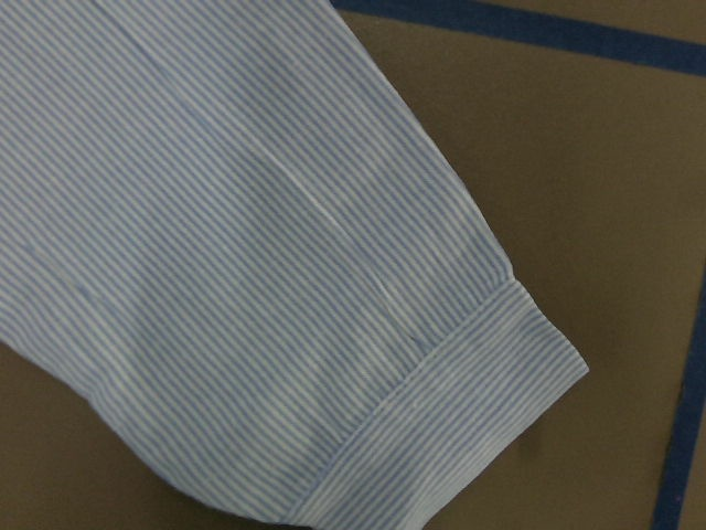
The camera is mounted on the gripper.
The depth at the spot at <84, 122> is 15.5 centimeters.
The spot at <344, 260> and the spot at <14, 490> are 12.9 centimeters apart.
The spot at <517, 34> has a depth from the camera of 16.1 centimeters.
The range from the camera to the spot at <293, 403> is 16.6 centimeters.
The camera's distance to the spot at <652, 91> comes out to 16.5 centimeters.
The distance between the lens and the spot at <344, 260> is 16.4 centimeters.
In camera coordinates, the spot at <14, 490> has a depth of 16.2 centimeters.
